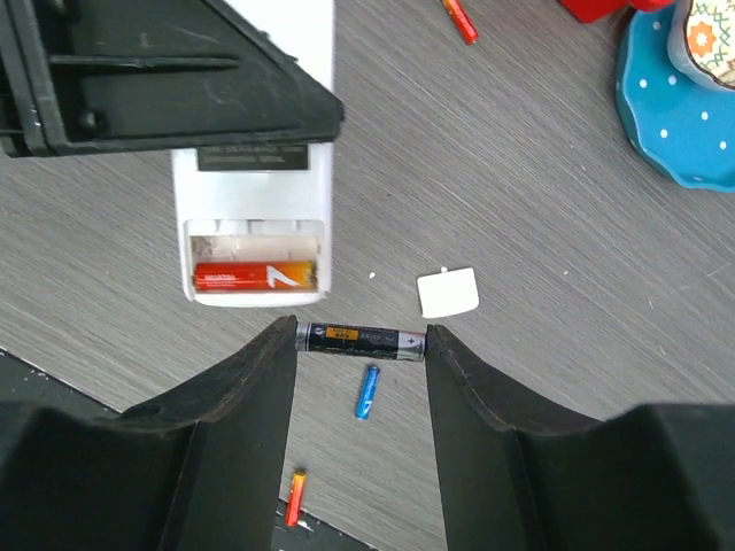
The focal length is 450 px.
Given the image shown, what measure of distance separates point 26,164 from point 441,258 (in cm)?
30.2

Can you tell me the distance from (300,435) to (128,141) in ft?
0.916

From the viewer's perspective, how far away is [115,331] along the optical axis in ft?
1.047

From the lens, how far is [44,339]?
0.310 m

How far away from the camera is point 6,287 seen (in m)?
0.303

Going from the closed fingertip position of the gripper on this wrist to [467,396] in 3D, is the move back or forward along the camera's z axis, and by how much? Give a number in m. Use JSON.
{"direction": "back", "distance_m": 0.064}

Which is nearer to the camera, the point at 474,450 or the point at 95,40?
the point at 474,450

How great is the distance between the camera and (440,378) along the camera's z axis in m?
0.115

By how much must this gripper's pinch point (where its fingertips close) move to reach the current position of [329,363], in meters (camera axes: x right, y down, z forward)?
(-0.029, 0.051, 0.204)

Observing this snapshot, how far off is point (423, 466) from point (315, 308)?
16.5 centimetres

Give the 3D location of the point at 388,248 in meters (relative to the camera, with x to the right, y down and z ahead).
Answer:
(0.015, -0.021, 0.354)

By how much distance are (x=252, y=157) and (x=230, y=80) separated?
2.5 centimetres

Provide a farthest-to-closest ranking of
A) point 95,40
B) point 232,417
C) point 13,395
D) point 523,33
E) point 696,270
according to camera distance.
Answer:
1. point 696,270
2. point 523,33
3. point 13,395
4. point 95,40
5. point 232,417

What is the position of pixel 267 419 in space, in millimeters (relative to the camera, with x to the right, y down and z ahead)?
(-23, 33, 102)

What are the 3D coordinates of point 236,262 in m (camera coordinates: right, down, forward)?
(-0.048, -0.005, 0.164)

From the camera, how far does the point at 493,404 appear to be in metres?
0.079

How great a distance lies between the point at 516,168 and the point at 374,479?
11.12 inches

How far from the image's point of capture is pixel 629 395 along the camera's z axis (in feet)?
1.363

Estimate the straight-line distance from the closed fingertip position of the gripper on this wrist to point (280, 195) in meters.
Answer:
0.054

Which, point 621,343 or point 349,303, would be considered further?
point 621,343

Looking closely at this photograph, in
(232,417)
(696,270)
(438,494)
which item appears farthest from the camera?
(696,270)

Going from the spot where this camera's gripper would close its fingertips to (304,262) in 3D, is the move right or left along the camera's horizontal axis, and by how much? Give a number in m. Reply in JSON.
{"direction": "left", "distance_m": 0.021}

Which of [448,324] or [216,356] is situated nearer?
[216,356]

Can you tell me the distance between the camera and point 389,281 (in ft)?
1.172

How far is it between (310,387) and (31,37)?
0.284 metres

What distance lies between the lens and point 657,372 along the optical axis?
1.375 ft

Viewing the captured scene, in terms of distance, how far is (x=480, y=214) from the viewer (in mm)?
367
